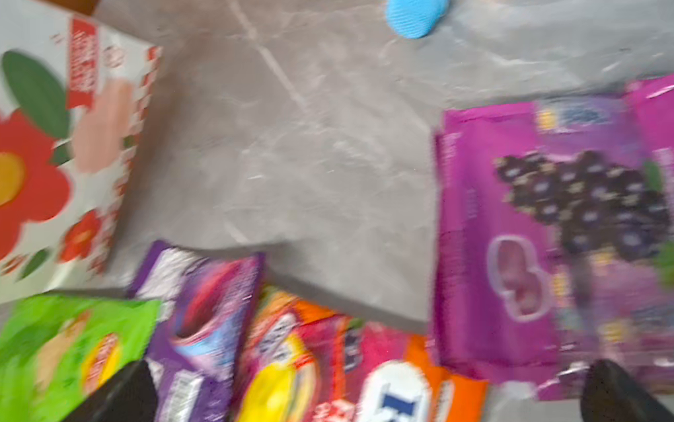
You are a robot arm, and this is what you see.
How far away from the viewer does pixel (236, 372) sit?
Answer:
30.0 cm
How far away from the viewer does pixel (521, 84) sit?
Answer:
31.2 cm
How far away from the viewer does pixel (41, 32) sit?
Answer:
30.7 cm
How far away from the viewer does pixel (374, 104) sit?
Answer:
37.0 cm
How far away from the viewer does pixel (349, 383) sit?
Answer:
26.7 cm
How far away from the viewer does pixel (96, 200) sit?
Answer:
39.3 cm
